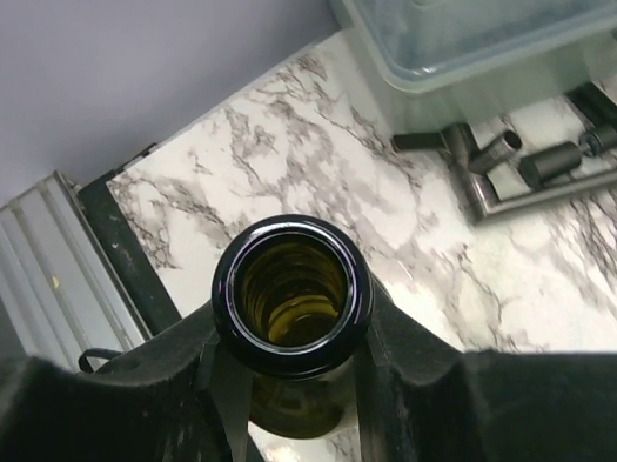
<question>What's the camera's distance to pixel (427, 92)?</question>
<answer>It's about 306 millimetres away.</answer>
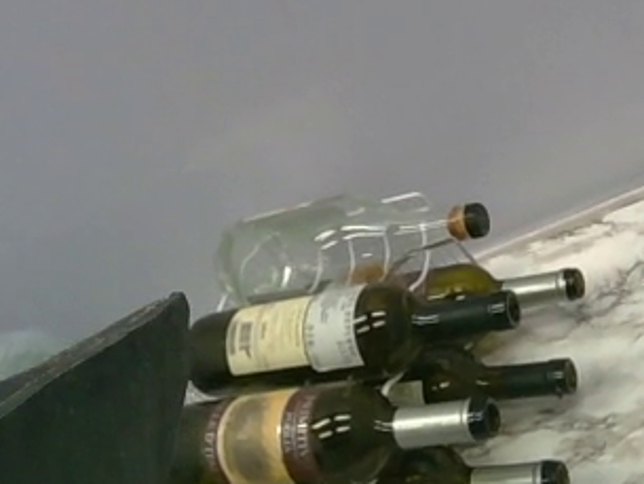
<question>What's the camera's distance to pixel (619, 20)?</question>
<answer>It's about 664 millimetres away.</answer>
